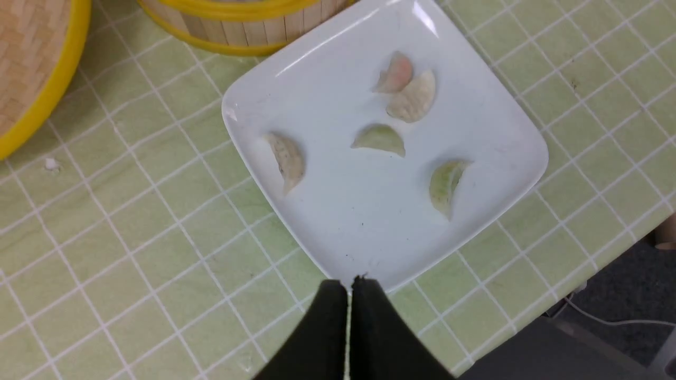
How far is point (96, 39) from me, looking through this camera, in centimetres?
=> about 45.2 centimetres
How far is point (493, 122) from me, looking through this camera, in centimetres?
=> about 44.9 centimetres
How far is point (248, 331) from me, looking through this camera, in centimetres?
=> about 40.3 centimetres
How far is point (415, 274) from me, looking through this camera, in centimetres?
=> about 39.8 centimetres
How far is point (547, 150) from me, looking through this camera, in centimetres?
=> about 42.5 centimetres
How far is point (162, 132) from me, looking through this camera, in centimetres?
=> about 43.5 centimetres
